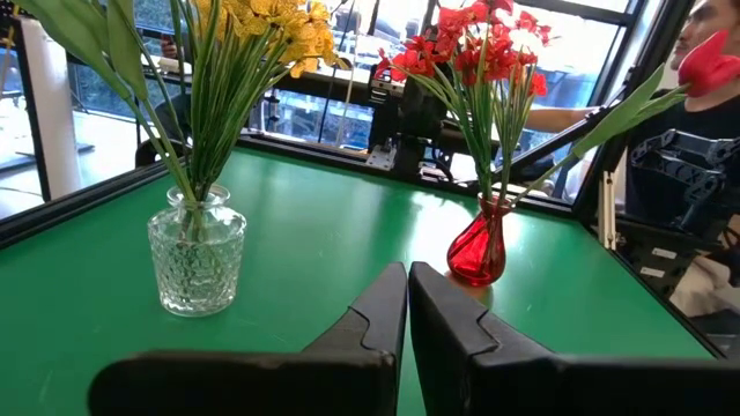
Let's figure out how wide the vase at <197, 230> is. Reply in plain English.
The real-world width of the vase at <197, 230> is close to 75 millimeters.

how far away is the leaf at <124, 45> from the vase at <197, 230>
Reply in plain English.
Measured point to point, the vase at <197, 230> and the leaf at <124, 45> are 139 millimeters apart.

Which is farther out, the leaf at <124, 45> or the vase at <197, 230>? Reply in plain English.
Of the leaf at <124, 45> and the vase at <197, 230>, the camera is farther from the vase.

